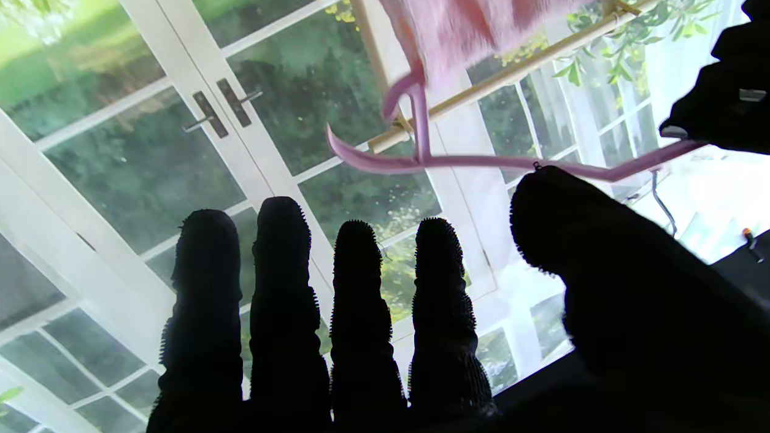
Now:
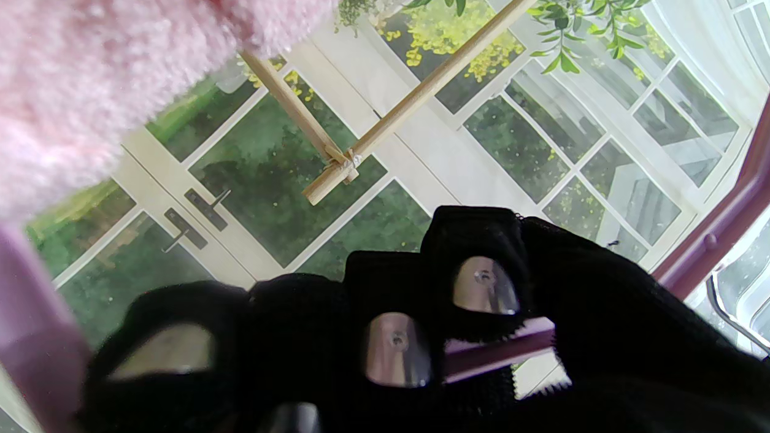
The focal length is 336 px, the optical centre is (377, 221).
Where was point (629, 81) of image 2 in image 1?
[610, 107]
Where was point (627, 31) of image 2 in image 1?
[628, 62]
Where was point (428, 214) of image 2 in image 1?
hidden
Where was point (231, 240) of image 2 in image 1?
[251, 138]
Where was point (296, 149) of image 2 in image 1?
[334, 75]
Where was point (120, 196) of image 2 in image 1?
[150, 63]
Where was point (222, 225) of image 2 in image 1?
[246, 122]
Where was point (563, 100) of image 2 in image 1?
[558, 106]
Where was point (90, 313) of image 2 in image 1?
[101, 167]
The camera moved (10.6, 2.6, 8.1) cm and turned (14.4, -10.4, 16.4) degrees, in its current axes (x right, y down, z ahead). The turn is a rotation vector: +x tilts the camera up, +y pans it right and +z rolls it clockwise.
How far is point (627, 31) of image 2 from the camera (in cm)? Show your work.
Match in image 1: (628, 62)
Lens distortion: small
With the camera's turn undone = (628, 62) rotated by (-14.4, 10.4, -16.4) degrees = (651, 68)
Parallax in y = 68 - 31 = 37 px
Pixels from centre = 68 - 221 = -153 px
Depth = (focal length * move down - pixels from centre * move ahead) / parallax = (336 * 2.6 - (-153) * 8.1) / 37 = (873.6 - (-1239.3)) / 37 = 2112.9 / 37 = 57.1 cm
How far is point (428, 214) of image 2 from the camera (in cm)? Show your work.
Match in image 1: hidden, so can't triangulate
Estimated depth ≈ 51.6 cm
